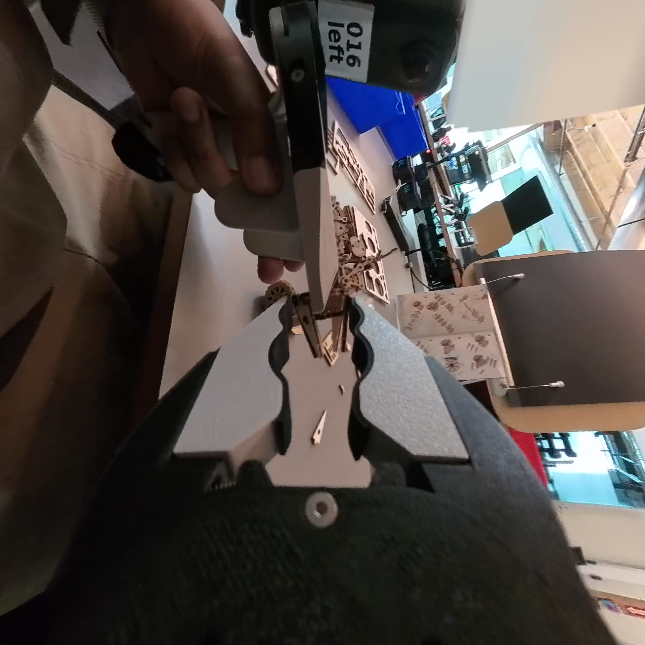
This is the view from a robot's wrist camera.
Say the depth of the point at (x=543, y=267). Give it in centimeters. 53.8 centimeters
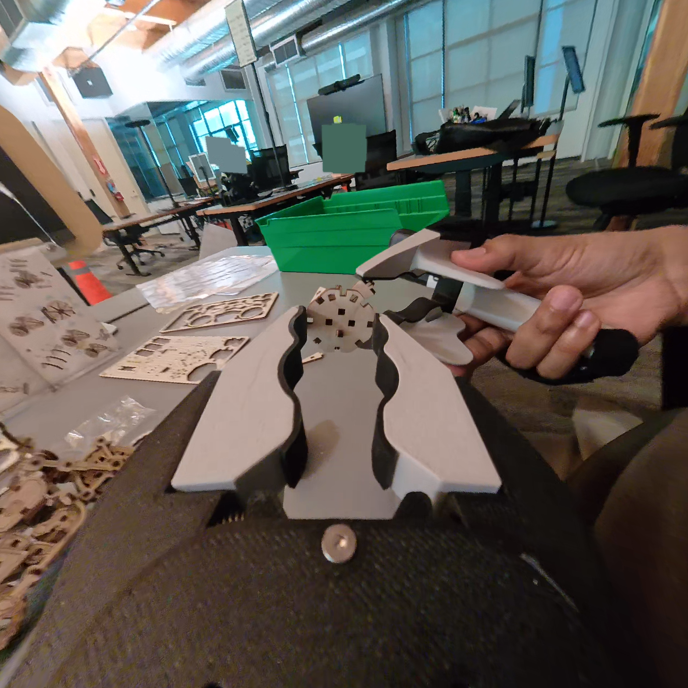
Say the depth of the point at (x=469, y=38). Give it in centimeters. 494.5 centimeters
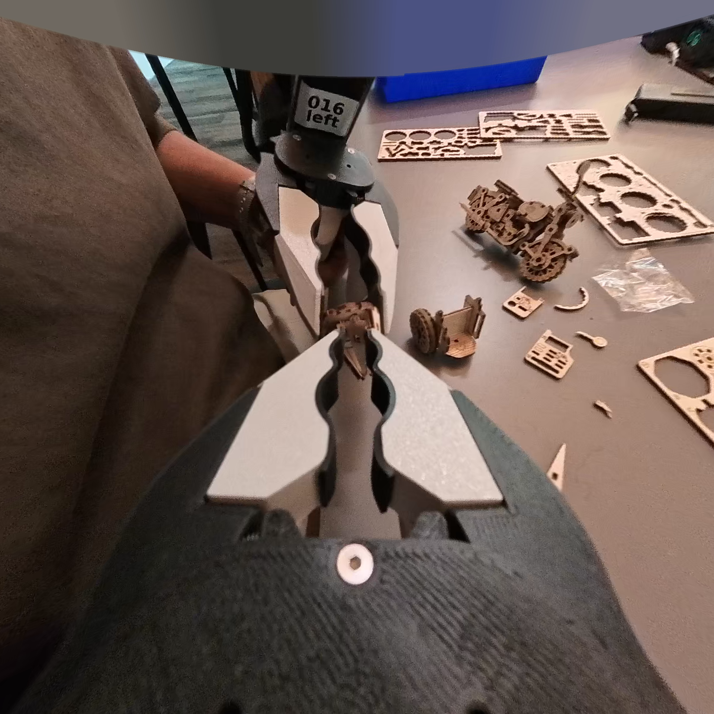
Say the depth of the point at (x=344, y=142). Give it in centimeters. 22.8 centimeters
